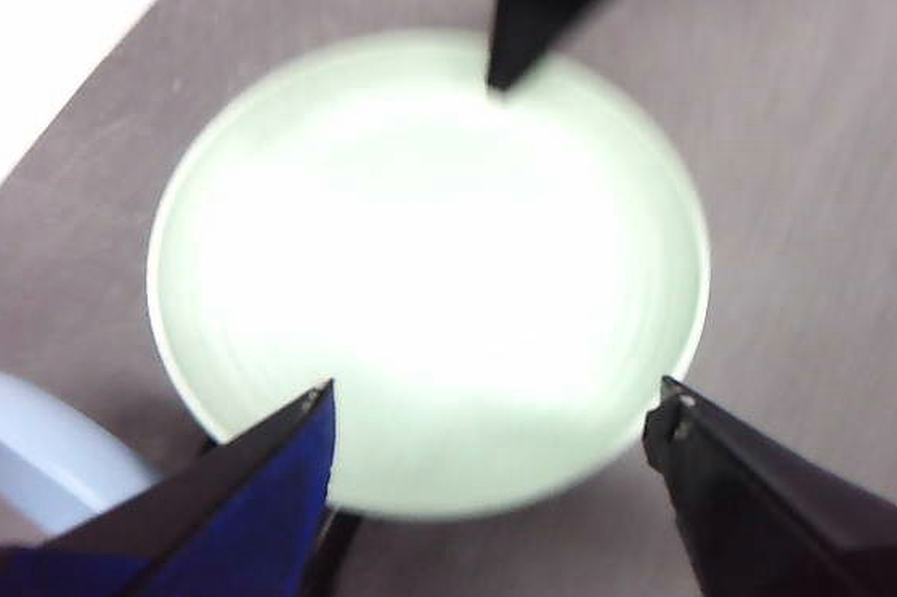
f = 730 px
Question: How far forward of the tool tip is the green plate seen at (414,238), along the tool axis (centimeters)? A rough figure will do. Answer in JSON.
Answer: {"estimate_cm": 19}

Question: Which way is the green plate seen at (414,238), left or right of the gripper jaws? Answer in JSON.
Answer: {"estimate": "left"}

